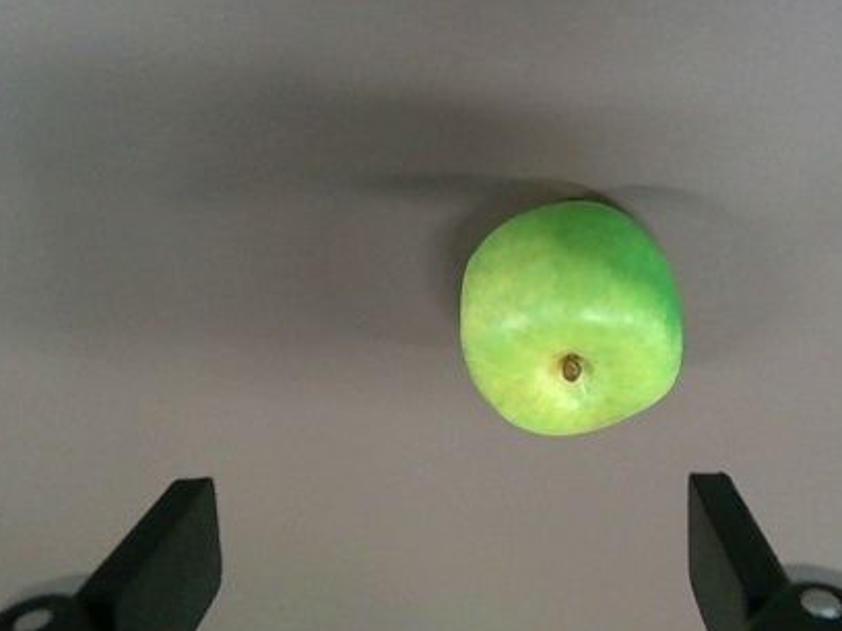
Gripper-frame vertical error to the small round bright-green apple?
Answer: Up by 0.018 m
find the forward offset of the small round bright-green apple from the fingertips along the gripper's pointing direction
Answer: 0.099 m
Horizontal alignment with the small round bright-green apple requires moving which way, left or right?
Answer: Right
